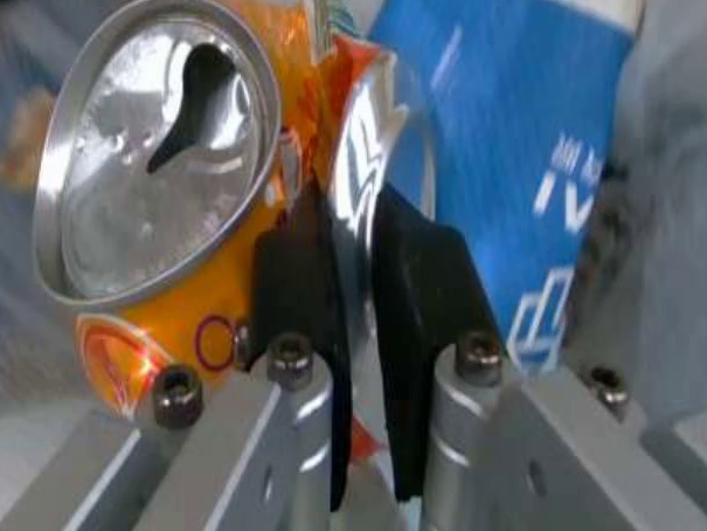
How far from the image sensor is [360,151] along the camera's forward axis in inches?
5.20

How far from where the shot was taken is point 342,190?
0.13m

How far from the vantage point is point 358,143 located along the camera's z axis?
0.432 feet

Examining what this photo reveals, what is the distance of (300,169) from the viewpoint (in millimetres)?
138

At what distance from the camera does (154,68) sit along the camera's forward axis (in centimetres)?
15.0

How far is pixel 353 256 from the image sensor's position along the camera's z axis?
5.18 inches

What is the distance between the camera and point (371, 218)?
13.3 centimetres

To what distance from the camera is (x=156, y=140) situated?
146 millimetres

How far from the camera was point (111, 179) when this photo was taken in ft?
0.48
